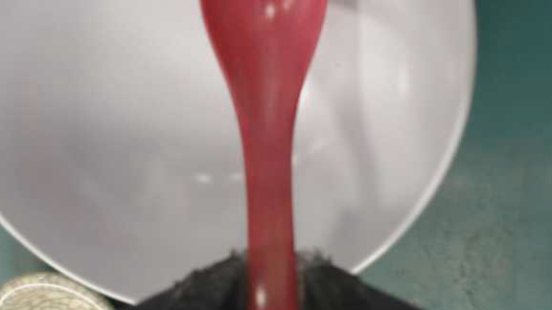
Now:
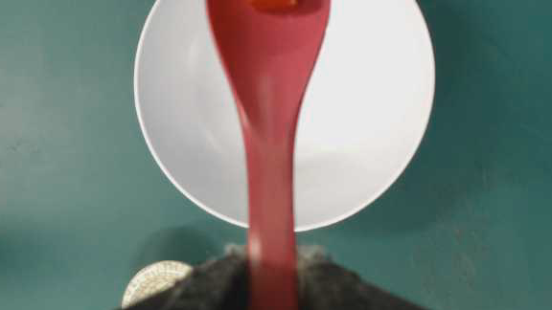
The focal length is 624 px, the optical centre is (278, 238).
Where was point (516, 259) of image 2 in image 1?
[532, 269]
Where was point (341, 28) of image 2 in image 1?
out of view
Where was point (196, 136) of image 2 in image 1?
[61, 113]
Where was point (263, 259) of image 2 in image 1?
moved
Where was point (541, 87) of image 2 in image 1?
out of view
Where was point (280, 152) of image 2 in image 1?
moved
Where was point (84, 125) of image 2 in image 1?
out of view
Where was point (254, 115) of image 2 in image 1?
moved
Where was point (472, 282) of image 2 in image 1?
[469, 292]
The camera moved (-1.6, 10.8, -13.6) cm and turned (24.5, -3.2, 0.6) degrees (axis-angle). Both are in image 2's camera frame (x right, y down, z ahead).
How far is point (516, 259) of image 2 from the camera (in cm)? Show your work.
Match in image 1: (532, 269)
Lens distortion: small
Corrected for the turn = (532, 269) rotated by (-24.5, 3.2, -0.6) degrees = (611, 562)
Disparity in y = 562 − 259 = 303 px
Pixels from centre = 562 − 238 = 324 px
Depth = (focal length × move down − pixels from centre × move ahead) ÷ disparity = (624 × 10.8 − 324 × (-13.6)) ÷ 303 = (6739.2 − (-4406.4)) ÷ 303 = 11145.6 ÷ 303 = 36.8 cm
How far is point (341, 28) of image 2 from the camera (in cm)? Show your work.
Match in image 1: out of view, so can't triangulate
Estimated depth ≈ 35.2 cm
